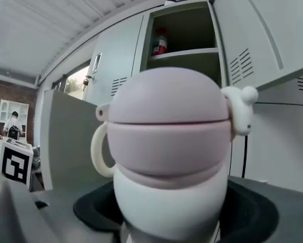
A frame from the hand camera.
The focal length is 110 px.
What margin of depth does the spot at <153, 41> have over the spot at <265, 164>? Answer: 29.5 cm
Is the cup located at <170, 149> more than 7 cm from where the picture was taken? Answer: no
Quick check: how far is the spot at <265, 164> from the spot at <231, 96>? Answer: 24.8 cm
